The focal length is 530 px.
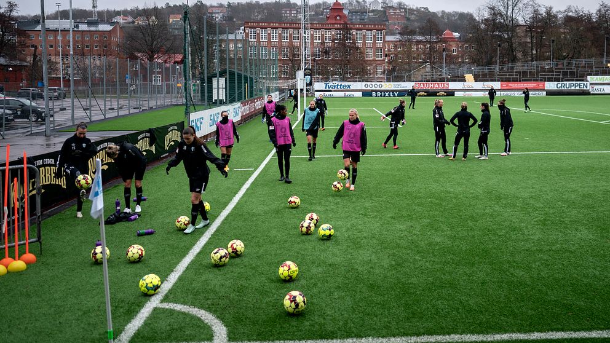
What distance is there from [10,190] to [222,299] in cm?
441

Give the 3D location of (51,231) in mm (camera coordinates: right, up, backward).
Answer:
(-5040, -1194, -10516)

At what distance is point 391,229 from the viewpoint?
10.2m

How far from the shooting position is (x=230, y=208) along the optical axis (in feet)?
39.9

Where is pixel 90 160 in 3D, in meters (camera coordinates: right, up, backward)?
(-5.66, 0.30, -13.95)

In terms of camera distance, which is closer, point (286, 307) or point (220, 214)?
point (286, 307)

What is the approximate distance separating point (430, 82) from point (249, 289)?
76.6 m

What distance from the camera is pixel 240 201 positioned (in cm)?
1293

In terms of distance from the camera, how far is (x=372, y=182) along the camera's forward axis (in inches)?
592

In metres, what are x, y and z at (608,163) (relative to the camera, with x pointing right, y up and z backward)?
(10.13, 0.26, -17.62)

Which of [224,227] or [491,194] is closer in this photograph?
[224,227]

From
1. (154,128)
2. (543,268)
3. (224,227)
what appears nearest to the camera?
(543,268)

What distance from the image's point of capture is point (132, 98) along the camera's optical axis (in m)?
49.3

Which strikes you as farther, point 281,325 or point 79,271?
point 79,271

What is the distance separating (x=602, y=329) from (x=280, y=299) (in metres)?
3.82

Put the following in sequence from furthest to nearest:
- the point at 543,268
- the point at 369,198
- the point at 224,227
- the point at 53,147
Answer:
the point at 53,147
the point at 369,198
the point at 224,227
the point at 543,268

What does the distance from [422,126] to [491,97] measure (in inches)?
757

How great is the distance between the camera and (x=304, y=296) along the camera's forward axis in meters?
6.51

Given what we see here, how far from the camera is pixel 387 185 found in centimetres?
1466

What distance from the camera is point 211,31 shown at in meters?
64.2

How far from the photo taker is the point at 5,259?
8.23 m

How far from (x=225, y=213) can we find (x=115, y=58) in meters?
29.8

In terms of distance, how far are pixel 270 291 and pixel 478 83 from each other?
71.9m
